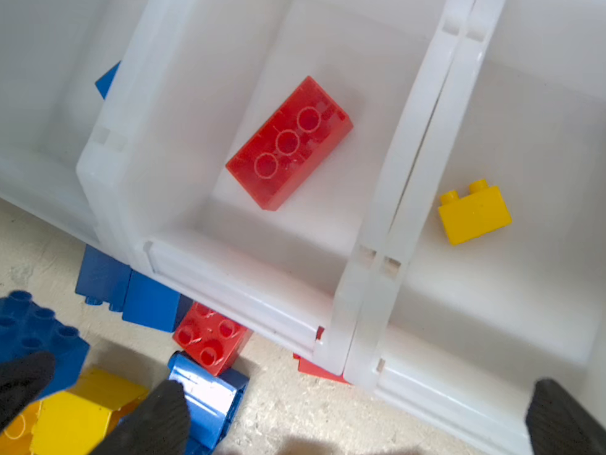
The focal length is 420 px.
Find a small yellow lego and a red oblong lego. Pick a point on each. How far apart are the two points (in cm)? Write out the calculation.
Small yellow lego: pixel (475, 212), depth: about 20.9 cm
Red oblong lego: pixel (289, 144), depth: about 22.3 cm
Gap across the image: about 10.0 cm
Depth gap = 22.3 - 20.9 = 1.4 cm
Total distance = sqrt(gap across the image^2 + depth gap^2) = sqrt(10.0^2 + 1.4^2) = 10.1 cm
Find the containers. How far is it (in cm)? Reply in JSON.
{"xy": [451, 32], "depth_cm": 16.2}
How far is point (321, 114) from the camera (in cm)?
22.2
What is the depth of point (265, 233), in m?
0.24
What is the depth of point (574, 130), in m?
0.22
